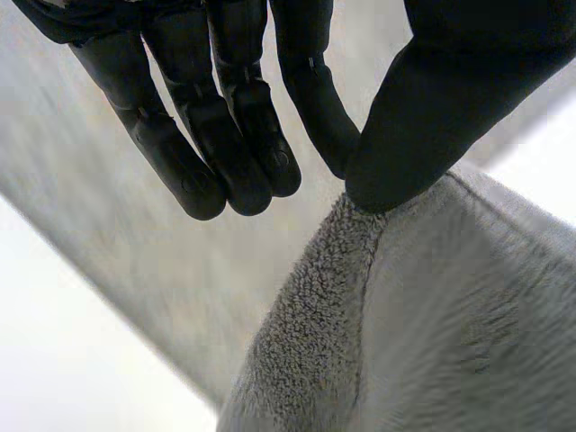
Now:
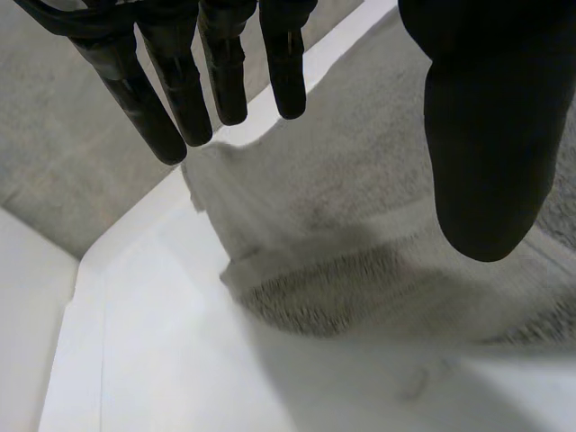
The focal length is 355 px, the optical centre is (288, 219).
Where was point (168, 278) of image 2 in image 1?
out of view
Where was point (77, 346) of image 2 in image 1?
out of view
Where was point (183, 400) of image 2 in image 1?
out of view
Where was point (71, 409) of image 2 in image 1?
out of view
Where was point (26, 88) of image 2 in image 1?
[198, 223]
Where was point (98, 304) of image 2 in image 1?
out of view
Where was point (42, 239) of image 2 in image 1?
[188, 387]
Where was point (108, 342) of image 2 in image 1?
out of view
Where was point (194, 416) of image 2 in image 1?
out of view
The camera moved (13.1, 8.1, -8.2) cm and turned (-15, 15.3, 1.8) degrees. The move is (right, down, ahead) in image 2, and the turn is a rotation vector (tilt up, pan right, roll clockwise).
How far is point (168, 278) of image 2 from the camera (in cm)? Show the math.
In image 1: out of view, so can't triangulate
Estimated depth ~ 36.6 cm
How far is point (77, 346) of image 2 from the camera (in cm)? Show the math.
In image 1: out of view, so can't triangulate
Estimated depth ~ 36.9 cm
